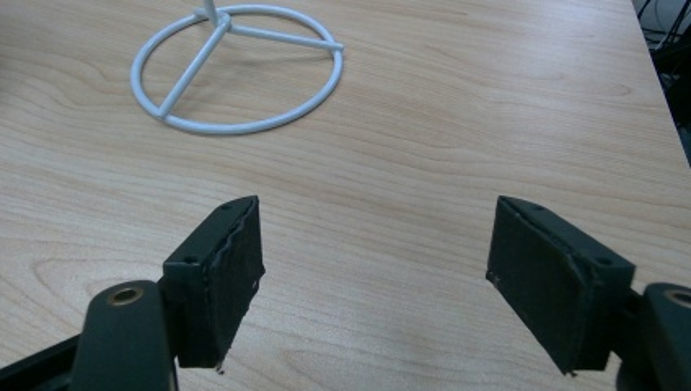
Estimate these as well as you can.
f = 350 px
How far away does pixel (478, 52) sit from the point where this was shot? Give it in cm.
24.7
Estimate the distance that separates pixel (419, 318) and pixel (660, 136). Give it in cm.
18.6
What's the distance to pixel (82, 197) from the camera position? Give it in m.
0.169
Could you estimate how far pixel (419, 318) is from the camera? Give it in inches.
5.5
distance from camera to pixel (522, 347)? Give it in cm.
13.4
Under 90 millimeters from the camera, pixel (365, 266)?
no
